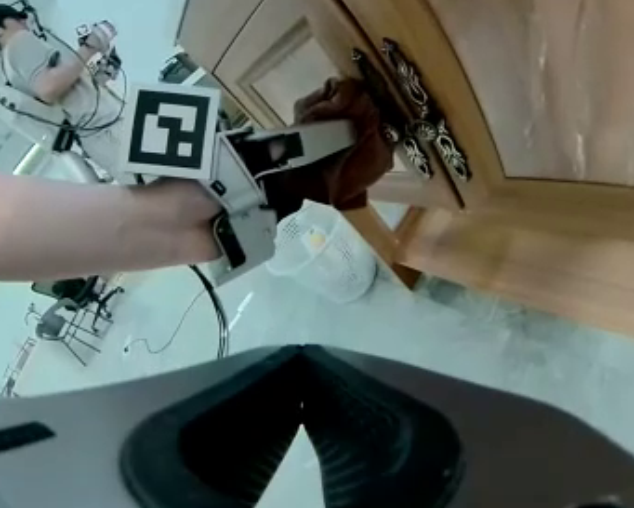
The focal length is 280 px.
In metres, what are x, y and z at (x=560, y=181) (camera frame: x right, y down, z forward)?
(0.190, -0.050, 0.174)

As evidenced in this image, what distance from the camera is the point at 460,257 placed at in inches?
21.39

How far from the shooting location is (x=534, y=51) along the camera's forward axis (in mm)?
111

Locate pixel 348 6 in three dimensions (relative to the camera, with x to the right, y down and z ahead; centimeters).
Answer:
(2.4, -16.9, 14.8)

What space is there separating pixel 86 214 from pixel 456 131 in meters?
0.288

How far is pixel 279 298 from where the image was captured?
1088 mm

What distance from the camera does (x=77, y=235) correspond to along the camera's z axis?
162mm

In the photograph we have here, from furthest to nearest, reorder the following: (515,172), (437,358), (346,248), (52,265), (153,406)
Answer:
(346,248) > (437,358) > (515,172) > (52,265) > (153,406)

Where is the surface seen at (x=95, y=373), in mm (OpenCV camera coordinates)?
(-2030, 1175, 2140)

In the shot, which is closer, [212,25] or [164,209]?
[164,209]

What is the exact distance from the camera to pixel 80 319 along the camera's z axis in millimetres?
2755

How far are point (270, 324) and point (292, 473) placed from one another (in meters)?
0.509

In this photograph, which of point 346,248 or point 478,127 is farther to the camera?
point 346,248

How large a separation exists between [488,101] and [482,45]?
43mm

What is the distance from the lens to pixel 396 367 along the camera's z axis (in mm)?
91

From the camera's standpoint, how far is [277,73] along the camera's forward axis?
0.896ft

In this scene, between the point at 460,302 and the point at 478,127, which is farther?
the point at 460,302

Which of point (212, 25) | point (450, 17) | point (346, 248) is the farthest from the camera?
point (346, 248)

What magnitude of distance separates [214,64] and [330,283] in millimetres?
607

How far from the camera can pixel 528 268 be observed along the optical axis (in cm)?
43.4

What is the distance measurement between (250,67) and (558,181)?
0.339 metres

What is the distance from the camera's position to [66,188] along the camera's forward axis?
0.161m

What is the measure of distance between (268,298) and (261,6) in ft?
3.422
